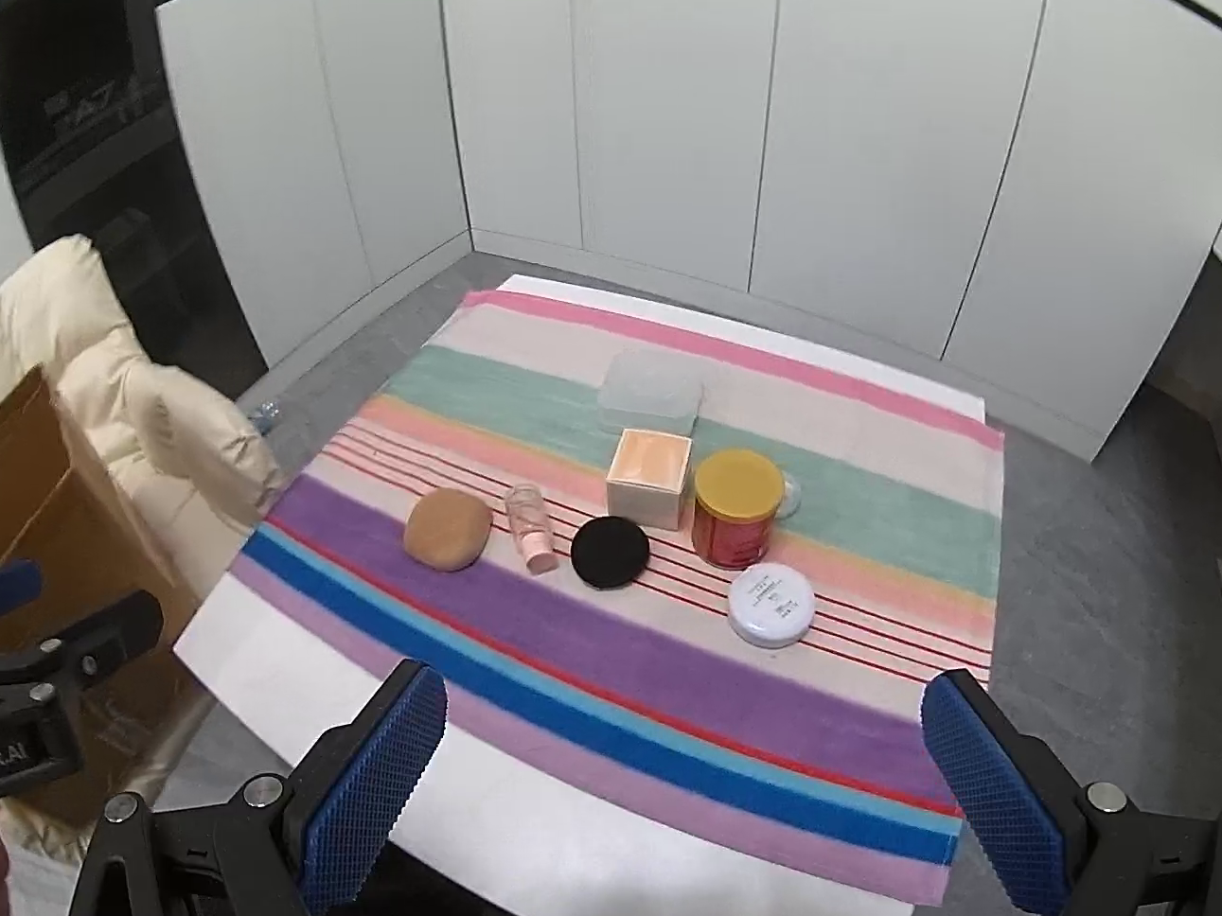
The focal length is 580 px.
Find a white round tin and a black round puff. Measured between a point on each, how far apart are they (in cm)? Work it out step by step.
White round tin: at (770, 605), depth ≈ 35.9 cm
Black round puff: at (610, 553), depth ≈ 39.0 cm
Gap across the image ≈ 10.8 cm
Depth gap = 39.0 − 35.9 = 3.1 cm
Total distance = √(gap across the image² + depth gap²) = √(10.8² + 3.1²) = 11.2 cm
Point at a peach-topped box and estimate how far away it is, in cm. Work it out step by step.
Pixel: (647, 477)
Edges: (639, 523), (654, 431)
Span in the image = √((654 − 639)² + (523 − 431)²) = 93 px
True span ≈ 6.6 cm
Depth = focal length × true span ÷ span in the image = 580 × 6.6 ÷ 93 = 41.2 cm
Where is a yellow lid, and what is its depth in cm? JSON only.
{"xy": [737, 508], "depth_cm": 35.1}
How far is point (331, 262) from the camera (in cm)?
116.6
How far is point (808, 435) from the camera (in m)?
0.479
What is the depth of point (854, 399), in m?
0.512
